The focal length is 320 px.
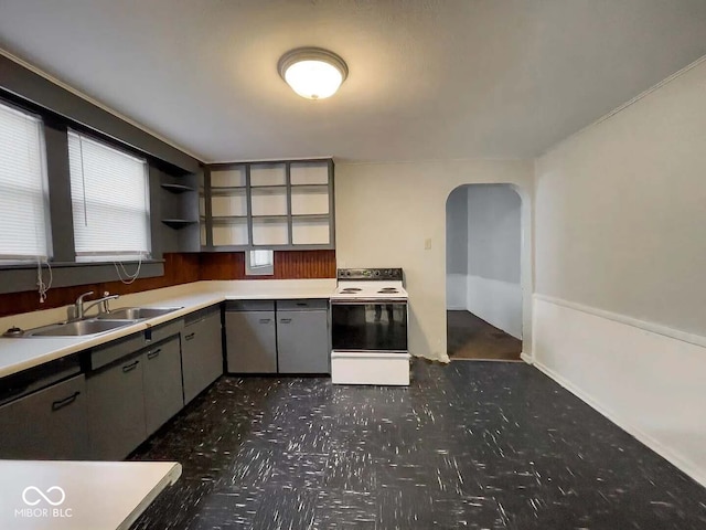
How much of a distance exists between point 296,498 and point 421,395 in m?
1.45

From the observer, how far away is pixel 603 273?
2443 millimetres

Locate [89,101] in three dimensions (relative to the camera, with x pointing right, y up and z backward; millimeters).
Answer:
(-1686, 1050, -2027)

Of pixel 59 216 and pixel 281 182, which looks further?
pixel 281 182

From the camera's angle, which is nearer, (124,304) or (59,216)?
(59,216)

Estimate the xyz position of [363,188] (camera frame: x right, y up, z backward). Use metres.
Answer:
(0.12, 0.88, -3.62)

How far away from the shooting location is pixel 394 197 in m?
3.61

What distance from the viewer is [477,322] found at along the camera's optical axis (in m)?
5.44

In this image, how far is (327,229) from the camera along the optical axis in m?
3.46

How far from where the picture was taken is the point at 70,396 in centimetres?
152

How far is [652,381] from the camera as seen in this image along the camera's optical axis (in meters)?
2.02

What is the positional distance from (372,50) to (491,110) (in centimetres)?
113

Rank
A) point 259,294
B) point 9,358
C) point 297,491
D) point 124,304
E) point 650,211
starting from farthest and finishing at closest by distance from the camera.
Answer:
point 259,294
point 124,304
point 650,211
point 297,491
point 9,358

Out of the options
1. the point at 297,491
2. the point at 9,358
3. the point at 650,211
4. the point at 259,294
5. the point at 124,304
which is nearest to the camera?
the point at 9,358

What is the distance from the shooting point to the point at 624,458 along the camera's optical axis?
1.91 m

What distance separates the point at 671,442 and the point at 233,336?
133 inches

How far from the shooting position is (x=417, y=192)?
3.59 metres

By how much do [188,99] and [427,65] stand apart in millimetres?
1509

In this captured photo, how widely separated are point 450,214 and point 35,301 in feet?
20.2

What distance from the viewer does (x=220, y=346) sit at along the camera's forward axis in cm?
311

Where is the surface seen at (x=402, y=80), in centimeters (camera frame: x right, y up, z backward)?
(29, 108, -184)

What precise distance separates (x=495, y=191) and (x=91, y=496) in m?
5.56
